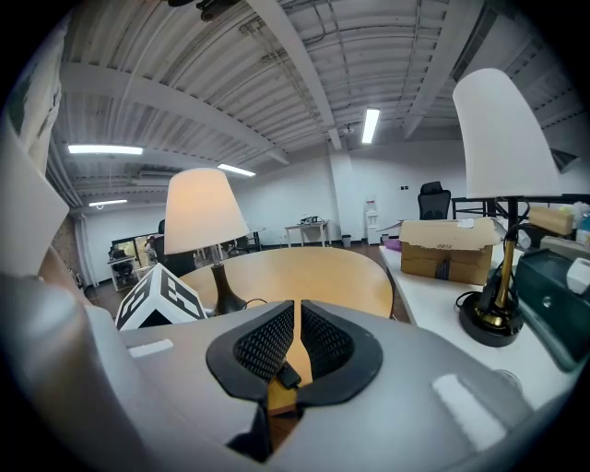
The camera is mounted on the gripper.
Operator: How far back from the lens is the spot at (217, 165)? A rough figure will do. Answer in a sentence.
Robot: The camera is 12ft from the spot at (217, 165).
Operator: Tell me whether the spot at (179, 209) is closer to the camera than the spot at (257, 160). Return a boolean.
Robot: True
Operator: Where along the depth axis is the spot at (353, 110), counting from the camera? A rough figure will do. Answer in a sentence.
Robot: That's 7ft.
Operator: Please identify which of the spot at (203, 143) and the spot at (315, 292) is nearest the camera. Answer in a sentence.
Robot: The spot at (315, 292) is closer.
